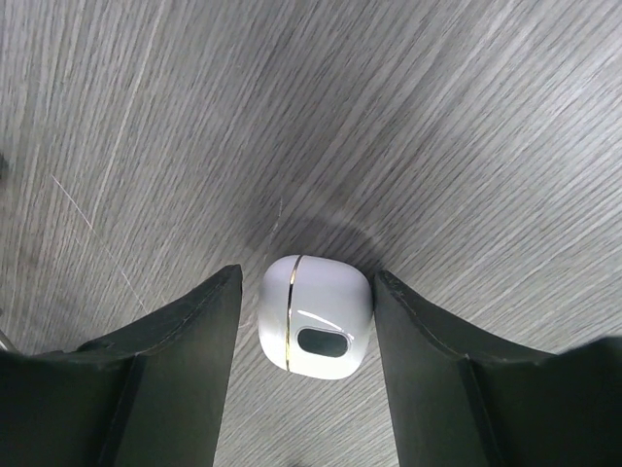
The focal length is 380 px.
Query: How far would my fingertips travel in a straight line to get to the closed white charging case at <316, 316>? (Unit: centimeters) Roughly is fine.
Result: 2 cm, roughly.
